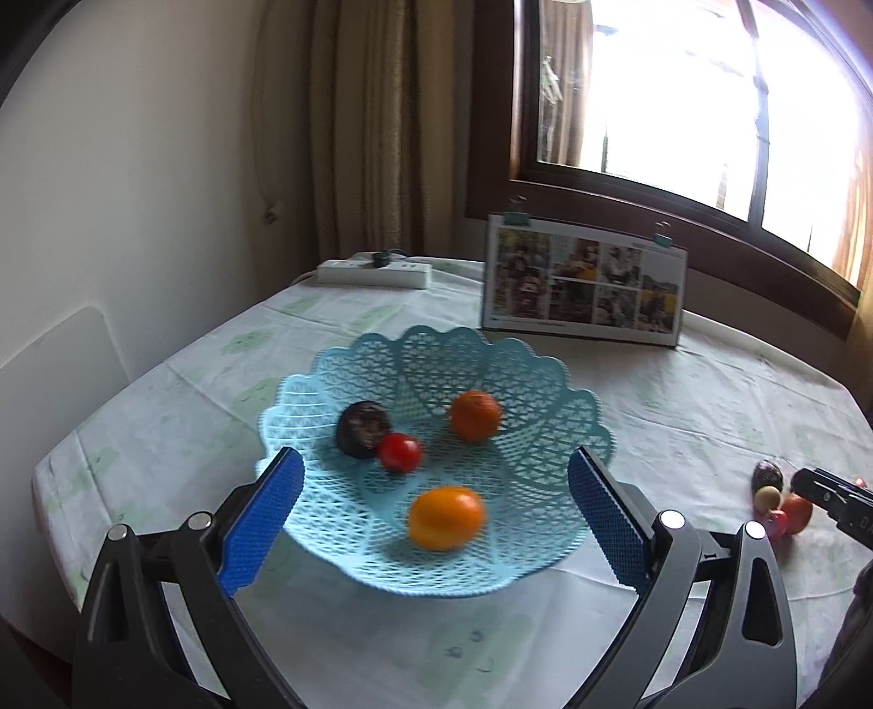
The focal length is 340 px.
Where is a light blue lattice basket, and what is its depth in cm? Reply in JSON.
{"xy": [350, 510], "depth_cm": 18.8}
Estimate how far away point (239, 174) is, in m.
0.59
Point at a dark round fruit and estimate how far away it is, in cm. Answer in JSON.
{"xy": [362, 427], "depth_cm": 21.9}
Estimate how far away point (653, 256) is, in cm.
36.4
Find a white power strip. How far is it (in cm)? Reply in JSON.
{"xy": [401, 274], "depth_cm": 51.1}
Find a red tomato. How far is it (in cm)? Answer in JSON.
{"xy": [401, 451], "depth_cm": 20.9}
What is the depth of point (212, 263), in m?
0.61
